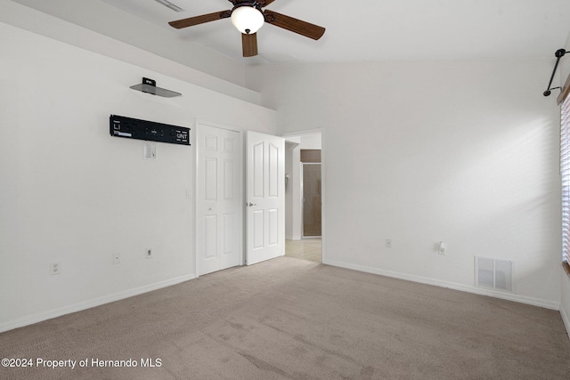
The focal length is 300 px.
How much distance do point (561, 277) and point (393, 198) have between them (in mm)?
1794

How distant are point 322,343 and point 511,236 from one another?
2405 mm

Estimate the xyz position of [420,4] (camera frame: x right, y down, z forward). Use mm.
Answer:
(1181, -1618, 2592)

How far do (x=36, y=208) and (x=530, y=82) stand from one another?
193 inches

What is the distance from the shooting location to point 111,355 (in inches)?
82.4

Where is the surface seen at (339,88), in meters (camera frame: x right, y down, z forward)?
(0.81, -1.50, 4.40)

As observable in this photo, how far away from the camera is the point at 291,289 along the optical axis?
345 centimetres

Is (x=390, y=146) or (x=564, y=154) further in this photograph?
(x=390, y=146)

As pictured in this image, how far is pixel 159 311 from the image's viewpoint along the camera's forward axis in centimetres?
284

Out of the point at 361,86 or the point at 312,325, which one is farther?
the point at 361,86

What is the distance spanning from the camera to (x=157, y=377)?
1857 mm

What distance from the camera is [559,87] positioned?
2.91m

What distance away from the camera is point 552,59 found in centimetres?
296

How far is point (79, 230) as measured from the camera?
2861 mm

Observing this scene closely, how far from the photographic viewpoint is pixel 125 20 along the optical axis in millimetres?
3941

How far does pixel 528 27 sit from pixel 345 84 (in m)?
2.15

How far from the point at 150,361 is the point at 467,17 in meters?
3.74

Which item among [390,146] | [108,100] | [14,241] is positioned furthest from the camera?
[390,146]

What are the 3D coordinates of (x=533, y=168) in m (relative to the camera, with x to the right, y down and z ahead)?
(2.54, -0.22, 3.05)

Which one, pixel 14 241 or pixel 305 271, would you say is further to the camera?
pixel 305 271

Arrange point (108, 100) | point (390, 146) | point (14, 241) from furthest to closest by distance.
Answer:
point (390, 146)
point (108, 100)
point (14, 241)

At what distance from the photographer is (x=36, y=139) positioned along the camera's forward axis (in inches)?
103

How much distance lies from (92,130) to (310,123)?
9.71 ft
